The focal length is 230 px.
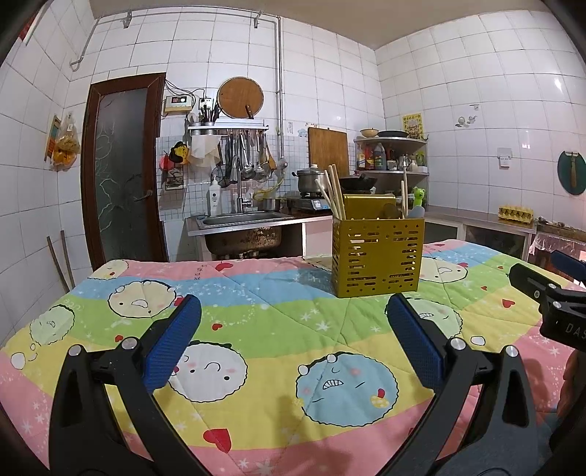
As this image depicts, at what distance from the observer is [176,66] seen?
3.941 ft

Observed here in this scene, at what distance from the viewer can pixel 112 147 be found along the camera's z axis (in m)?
1.14

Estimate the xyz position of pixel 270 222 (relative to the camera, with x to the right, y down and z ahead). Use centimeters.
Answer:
(-11.2, -5.6, 114.8)

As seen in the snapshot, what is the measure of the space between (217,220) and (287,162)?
2.589ft

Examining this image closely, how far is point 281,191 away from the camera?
5.785 ft

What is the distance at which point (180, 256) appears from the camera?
1502 mm

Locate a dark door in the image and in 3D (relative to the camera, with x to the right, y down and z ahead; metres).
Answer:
[121, 175], at (-1.212, -0.407, 1.220)

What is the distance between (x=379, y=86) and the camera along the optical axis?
2.15 m

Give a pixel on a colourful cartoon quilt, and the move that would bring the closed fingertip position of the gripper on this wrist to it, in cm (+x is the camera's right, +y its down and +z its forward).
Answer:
(256,318), offset (-5.0, 8.4, 16.9)

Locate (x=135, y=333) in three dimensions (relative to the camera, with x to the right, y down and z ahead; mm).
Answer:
(-212, 135, 228)

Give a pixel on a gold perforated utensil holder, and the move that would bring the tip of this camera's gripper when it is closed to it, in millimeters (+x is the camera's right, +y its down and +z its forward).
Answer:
(377, 256), offset (136, 3, 216)

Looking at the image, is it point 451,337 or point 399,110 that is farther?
point 399,110

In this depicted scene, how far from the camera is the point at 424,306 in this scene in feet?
0.95

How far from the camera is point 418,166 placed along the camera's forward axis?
189.0cm

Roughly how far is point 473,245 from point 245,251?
1.06 metres

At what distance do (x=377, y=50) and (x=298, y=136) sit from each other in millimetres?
1816

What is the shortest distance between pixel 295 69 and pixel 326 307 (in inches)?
81.48

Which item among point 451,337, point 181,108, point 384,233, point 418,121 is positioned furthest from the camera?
point 418,121

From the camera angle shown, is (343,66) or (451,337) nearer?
(451,337)

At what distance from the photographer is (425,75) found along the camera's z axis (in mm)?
1605

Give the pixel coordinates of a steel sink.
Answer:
(241, 220)

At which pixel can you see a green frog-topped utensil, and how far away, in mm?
(418,197), 349 mm
